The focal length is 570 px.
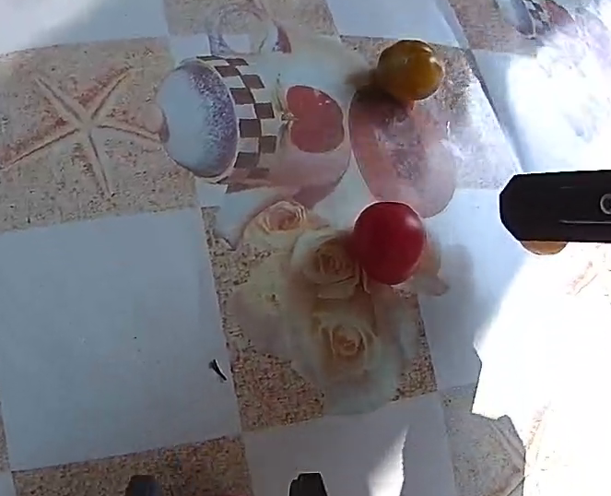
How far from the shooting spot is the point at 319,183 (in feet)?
0.593

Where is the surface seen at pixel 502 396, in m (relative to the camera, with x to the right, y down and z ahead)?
(0.067, 0.047, 0.178)

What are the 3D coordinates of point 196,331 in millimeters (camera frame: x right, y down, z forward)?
(-30, 23, 153)

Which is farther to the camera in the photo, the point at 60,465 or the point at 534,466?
the point at 534,466

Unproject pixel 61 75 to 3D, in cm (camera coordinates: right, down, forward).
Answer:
(-7.6, -5.8, 16.6)

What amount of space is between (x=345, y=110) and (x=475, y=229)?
2.39 inches

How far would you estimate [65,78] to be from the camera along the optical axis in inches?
6.53

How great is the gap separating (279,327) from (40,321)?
6.7cm

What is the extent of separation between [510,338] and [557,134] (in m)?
0.101

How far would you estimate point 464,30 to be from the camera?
233mm

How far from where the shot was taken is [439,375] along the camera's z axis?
172mm

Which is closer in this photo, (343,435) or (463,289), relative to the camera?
(343,435)

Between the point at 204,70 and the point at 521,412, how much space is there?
156 millimetres

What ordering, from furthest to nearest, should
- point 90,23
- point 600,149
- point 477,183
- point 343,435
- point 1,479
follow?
1. point 600,149
2. point 477,183
3. point 90,23
4. point 343,435
5. point 1,479

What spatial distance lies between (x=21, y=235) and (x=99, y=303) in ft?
0.100

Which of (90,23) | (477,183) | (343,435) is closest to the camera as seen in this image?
(343,435)

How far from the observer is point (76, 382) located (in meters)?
0.138

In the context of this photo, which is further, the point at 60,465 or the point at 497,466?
the point at 497,466

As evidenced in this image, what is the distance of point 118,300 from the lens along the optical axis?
0.487ft

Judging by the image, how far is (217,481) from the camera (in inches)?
5.54

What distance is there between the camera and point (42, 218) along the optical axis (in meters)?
0.149

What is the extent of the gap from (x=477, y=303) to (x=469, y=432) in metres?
0.043

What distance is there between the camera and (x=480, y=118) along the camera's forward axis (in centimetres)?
21.6
